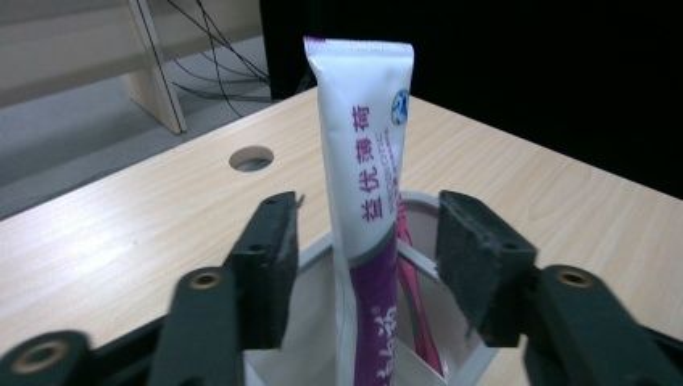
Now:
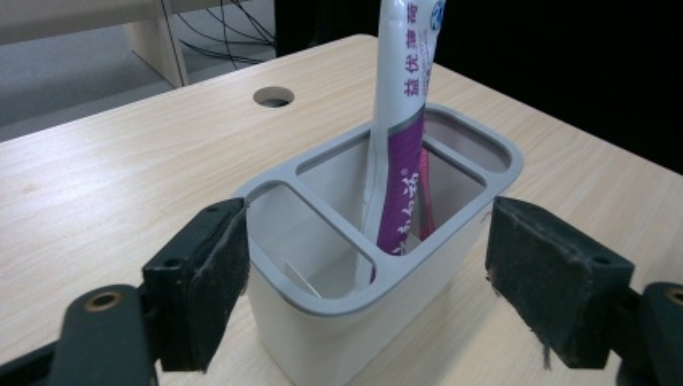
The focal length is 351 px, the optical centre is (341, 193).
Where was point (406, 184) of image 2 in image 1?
[381, 323]
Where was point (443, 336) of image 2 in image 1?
out of view
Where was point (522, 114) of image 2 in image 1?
[526, 154]
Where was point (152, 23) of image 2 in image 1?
[146, 73]
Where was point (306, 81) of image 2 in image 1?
[287, 136]
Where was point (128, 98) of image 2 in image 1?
[126, 147]
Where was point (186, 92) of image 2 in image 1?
[156, 162]
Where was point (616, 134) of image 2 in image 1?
[630, 152]
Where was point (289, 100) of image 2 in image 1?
[269, 160]
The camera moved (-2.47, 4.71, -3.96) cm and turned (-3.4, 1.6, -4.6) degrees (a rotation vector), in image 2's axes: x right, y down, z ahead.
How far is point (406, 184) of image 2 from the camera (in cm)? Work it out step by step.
Match in image 1: (381, 323)
Lens distortion: small
Corrected for the turn = (381, 323) rotated by (3.4, -1.6, 4.6) degrees = (361, 302)
Disparity in y = 302 - 184 = 118 px
Pixels from centre = 302 - 193 = 109 px
Depth = (focal length * move down - pixels from centre * move ahead) / disparity = (351 * 4.71 - 109 * (-3.96)) / 118 = (1653.21 - (-431.64)) / 118 = 2084.85 / 118 = 17.7 cm
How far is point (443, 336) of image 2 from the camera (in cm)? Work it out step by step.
Match in image 1: out of view, so can't triangulate
Estimated depth ≈ 23.0 cm
